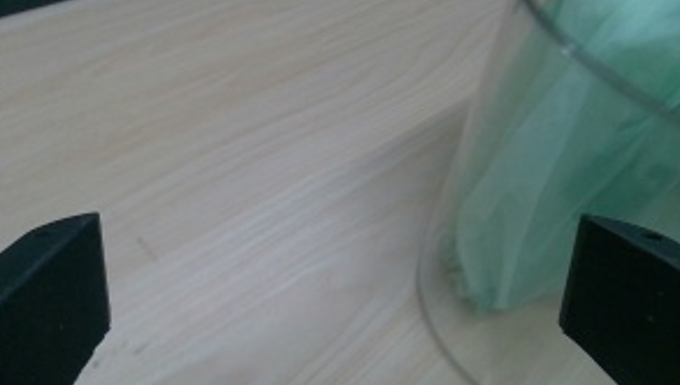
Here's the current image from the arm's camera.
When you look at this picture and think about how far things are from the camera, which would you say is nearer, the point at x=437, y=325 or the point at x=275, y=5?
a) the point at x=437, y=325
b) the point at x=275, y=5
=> a
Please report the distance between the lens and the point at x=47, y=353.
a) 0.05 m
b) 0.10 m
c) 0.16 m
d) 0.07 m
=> d
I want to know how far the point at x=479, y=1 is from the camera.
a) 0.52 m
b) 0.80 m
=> a
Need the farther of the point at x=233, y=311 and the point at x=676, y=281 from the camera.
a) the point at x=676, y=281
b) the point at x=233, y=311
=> b
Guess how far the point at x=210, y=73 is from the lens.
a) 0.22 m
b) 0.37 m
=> b
